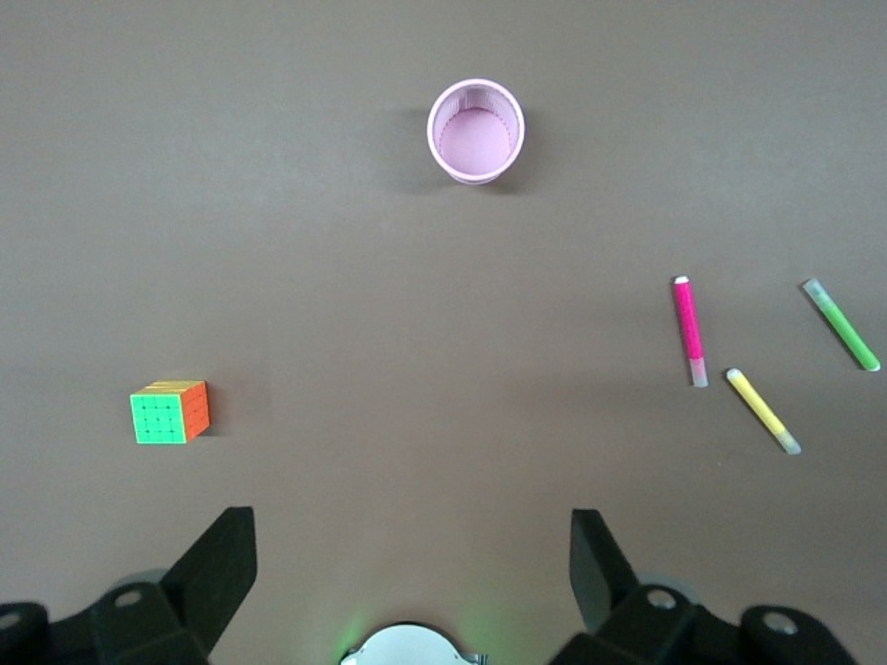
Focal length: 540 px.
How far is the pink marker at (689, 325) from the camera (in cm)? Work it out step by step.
True size: about 13.4 cm
Opposite edges: (680, 276), (701, 386)
Size in the image = sqrt((701 - 680)^2 + (386 - 276)^2) = 112 px
Depth = focal length * true size / size in the image = 540 * 13.4 / 112 = 64.6 cm
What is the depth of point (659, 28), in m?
0.560
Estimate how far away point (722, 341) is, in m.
0.623
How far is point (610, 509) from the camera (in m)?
0.672
